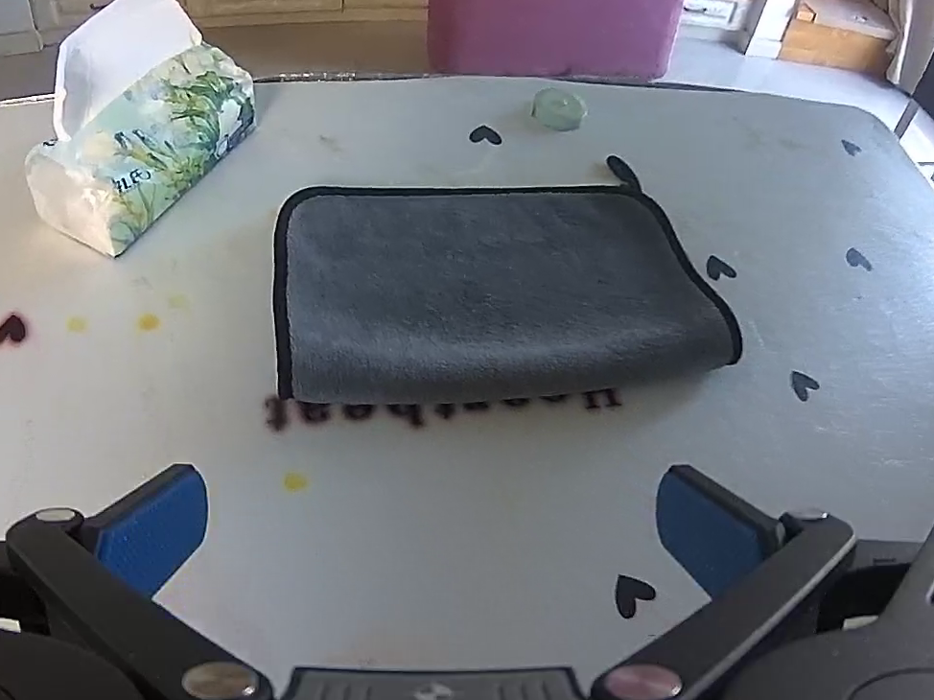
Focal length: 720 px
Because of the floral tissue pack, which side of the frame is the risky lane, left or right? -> left
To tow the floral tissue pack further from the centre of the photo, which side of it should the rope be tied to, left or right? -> left
